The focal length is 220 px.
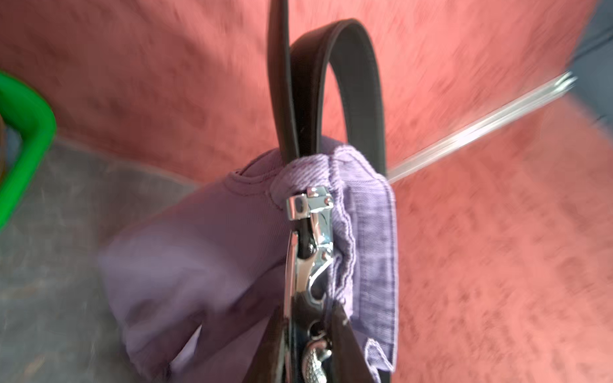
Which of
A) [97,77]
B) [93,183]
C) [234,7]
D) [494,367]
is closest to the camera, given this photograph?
[234,7]

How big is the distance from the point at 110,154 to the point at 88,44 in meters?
0.233

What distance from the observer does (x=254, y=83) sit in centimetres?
43.1

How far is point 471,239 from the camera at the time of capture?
667 mm

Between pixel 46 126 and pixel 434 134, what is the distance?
88.9 cm

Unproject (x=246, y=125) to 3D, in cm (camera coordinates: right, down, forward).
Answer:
(-13.9, -14.4, 51.5)

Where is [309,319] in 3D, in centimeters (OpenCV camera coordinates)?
(0.1, 4.0, 7.6)

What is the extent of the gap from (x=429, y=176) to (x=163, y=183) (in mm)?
820

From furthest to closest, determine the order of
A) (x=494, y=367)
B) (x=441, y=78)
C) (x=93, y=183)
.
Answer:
(x=494, y=367), (x=441, y=78), (x=93, y=183)

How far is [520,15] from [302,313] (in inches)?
24.69

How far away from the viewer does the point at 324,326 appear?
0.258 ft

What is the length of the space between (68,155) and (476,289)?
102.1 centimetres

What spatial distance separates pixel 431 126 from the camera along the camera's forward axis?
0.661m

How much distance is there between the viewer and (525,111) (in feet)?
2.149

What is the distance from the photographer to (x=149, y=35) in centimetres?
33.5

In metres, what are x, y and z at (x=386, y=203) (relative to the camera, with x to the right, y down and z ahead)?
(0.050, 0.007, 0.141)

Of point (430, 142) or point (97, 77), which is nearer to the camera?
point (97, 77)

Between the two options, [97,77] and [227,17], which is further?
[97,77]

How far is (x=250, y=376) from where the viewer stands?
55mm

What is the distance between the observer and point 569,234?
1.813 feet

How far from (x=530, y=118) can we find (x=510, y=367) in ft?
2.113

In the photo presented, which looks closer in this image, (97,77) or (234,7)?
(234,7)

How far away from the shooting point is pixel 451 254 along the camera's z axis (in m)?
0.687
